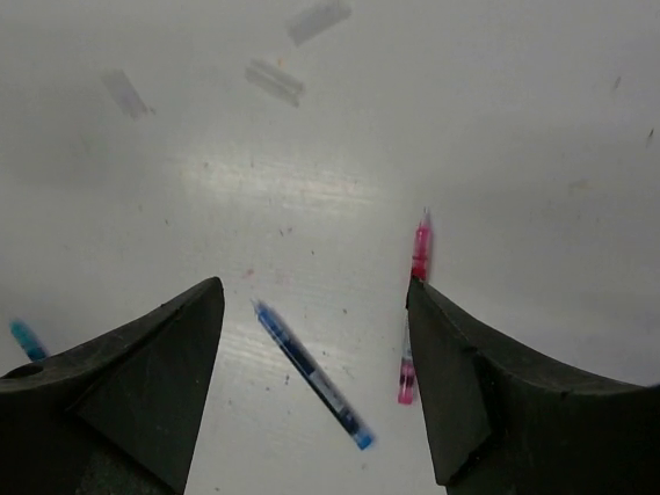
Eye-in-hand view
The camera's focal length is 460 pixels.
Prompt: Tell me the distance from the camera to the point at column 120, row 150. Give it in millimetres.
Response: 354

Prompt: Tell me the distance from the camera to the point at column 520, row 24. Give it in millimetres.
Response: 279

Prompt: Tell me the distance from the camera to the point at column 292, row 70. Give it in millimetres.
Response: 317

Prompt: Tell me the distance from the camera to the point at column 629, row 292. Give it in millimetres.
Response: 264

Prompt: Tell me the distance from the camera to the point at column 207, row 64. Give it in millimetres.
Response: 335

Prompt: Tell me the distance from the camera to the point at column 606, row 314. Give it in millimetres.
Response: 267

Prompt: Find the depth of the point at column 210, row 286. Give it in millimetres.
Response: 137

